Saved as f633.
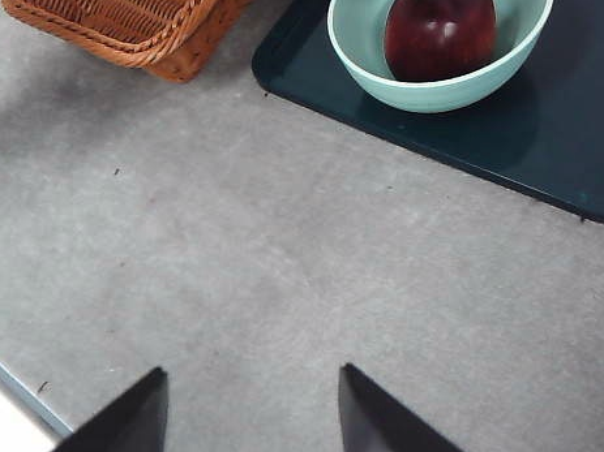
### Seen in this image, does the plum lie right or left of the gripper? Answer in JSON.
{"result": "right"}

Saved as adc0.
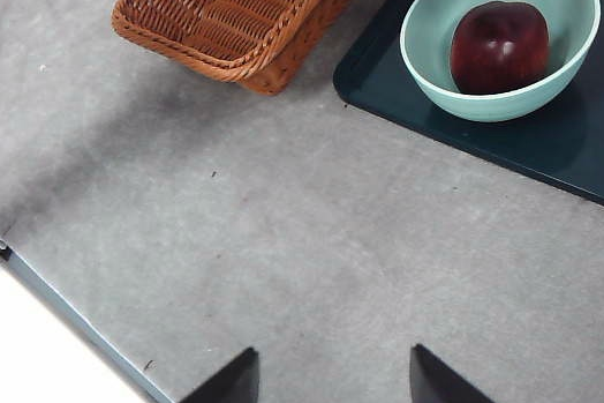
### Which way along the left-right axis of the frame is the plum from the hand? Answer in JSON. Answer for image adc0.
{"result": "right"}

